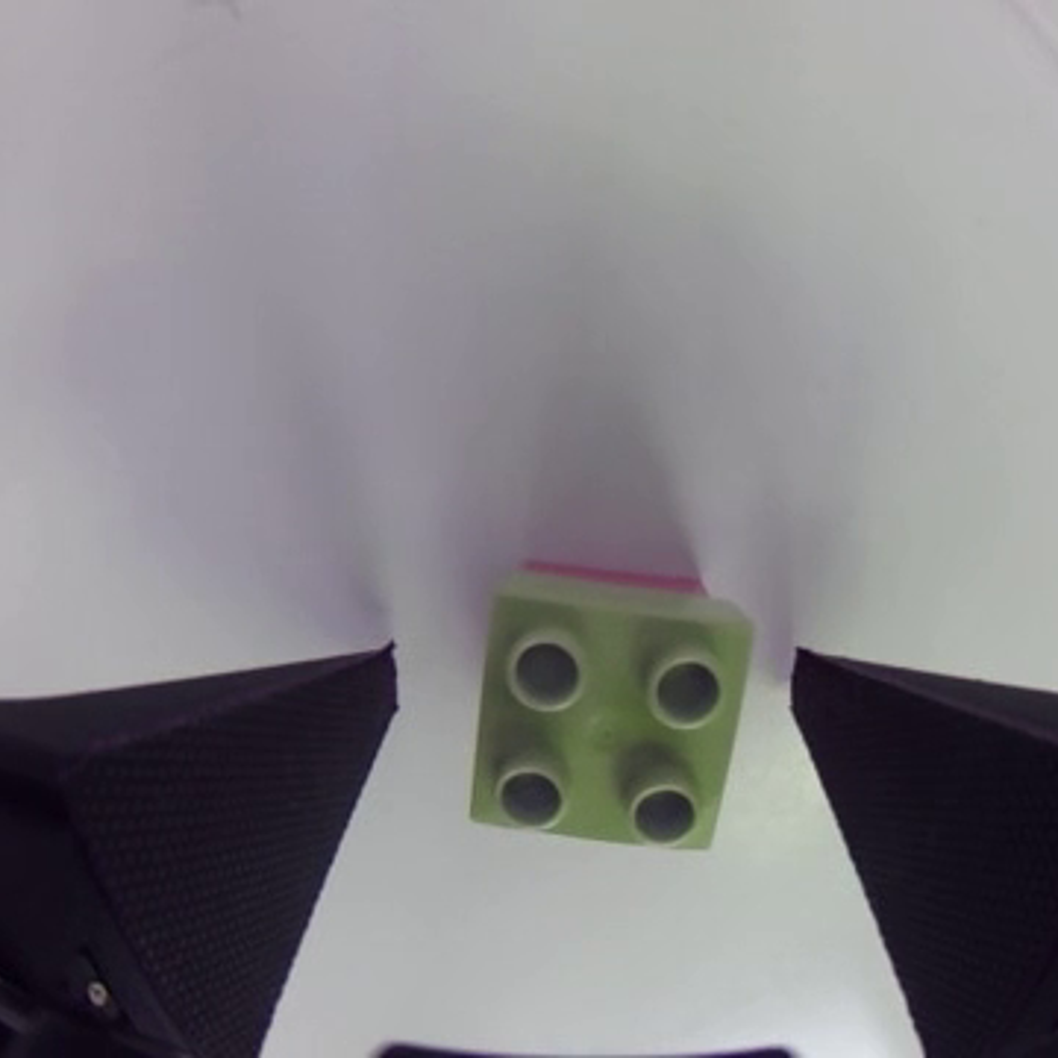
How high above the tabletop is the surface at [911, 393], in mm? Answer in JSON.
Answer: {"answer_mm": 0}
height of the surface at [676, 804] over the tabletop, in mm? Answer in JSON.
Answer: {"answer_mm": 42}
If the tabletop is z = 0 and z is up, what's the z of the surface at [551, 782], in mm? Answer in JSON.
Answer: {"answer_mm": 42}
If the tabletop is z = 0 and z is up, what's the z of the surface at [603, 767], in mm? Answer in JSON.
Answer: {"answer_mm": 40}
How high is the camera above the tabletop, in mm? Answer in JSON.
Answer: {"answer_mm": 114}
